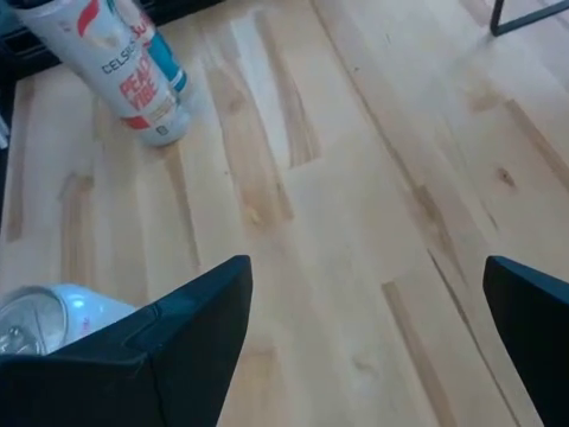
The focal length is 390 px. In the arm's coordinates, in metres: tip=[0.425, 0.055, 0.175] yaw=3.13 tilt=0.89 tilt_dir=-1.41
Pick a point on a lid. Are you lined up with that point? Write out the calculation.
Lid: at (18, 326)
Going straight down, the gripper lands at: (414, 367)
Gap right in the image ≈ -0.180 m
Gap up in the image ≈ 0.005 m
Image right, in the arm's axes = (cos(yaw), sin(yaw)) = (cos(3.13), sin(3.13)) = (-1.000, 0.012)
Image up, in the arm's axes = (-sin(yaw), cos(yaw)) = (-0.012, -1.000)
Move = gap right · image right + gap up · image up = -0.180 · (-1.000, 0.012) + 0.005 · (-0.012, -1.000) = (0.180, -0.007) m
Target = tip + move = (0.425, 0.055) + (0.180, -0.007) = (0.605, 0.048) m
Length of the move = √(0.180² + (-0.007)²) = 0.180 m
Lined up (within 0.02 m)? 0.180 ≥ 0.02, so no
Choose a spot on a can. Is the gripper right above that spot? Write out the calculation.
Can: at (78, 27)
Going straight down, the gripper lands at: (414, 367)
Gap right in the image ≈ -0.208 m
Gap up in the image ≈ 0.211 m
Image right, in the arm's axes = (cos(yaw), sin(yaw)) = (cos(3.13), sin(3.13)) = (-1.000, 0.012)
Image up, in the arm's axes = (-sin(yaw), cos(yaw)) = (-0.012, -1.000)
Move = gap right · image right + gap up · image up = -0.208 · (-1.000, 0.012) + 0.211 · (-0.012, -1.000) = (0.205, -0.213) m
Target = tip + move = (0.425, 0.055) + (0.205, -0.213) = (0.630, -0.158) m
Length of the move = √(0.205² + (-0.213)²) = 0.296 m
Lined up (within 0.02 m)? 0.296 ≥ 0.02, so no
